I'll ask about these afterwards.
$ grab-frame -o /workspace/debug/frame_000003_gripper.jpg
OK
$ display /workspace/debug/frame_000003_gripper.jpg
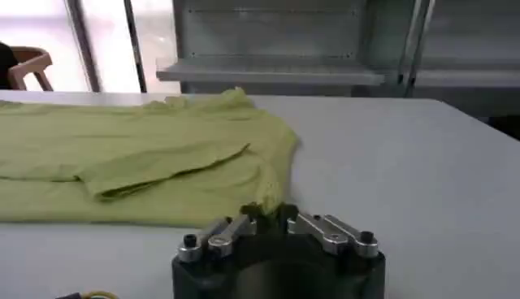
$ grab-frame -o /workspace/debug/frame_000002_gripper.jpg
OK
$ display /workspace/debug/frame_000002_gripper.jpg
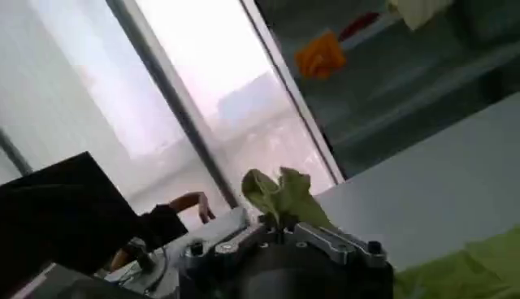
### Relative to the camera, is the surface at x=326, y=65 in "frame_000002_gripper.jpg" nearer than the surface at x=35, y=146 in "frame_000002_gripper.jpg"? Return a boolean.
true

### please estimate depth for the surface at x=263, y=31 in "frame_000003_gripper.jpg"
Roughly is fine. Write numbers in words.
one thousand three hundred thirty-three millimetres

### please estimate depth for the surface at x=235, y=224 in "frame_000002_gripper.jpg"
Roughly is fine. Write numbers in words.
seven hundred seventy-two millimetres

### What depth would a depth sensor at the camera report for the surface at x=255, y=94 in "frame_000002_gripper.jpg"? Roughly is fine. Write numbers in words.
one thousand seven hundred twenty-three millimetres

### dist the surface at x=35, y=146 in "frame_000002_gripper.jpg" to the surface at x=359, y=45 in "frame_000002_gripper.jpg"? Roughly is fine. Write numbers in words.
two thousand two hundred fifty-eight millimetres

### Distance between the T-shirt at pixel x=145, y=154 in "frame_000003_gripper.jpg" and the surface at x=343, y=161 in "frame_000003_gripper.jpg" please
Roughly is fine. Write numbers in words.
two hundred twenty-five millimetres

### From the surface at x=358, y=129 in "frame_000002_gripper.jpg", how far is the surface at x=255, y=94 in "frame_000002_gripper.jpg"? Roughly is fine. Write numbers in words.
seven hundred forty-six millimetres

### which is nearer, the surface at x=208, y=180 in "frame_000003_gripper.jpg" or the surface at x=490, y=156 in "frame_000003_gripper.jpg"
the surface at x=208, y=180 in "frame_000003_gripper.jpg"

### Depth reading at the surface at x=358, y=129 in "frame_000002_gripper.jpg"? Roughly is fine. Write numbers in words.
one thousand two hundred three millimetres

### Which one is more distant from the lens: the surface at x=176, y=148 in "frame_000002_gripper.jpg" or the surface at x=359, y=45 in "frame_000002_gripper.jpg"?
the surface at x=176, y=148 in "frame_000002_gripper.jpg"

